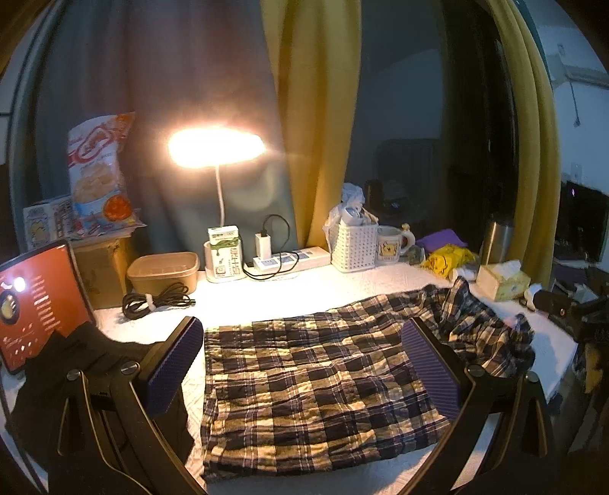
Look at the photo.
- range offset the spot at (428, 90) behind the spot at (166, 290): 31 cm
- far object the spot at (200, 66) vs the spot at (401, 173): the spot at (401, 173)
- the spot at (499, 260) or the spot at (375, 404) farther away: the spot at (499, 260)
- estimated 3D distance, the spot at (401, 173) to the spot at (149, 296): 85 cm
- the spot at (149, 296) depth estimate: 37 cm
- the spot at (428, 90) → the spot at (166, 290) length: 115 cm
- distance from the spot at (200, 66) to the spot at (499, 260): 84 cm
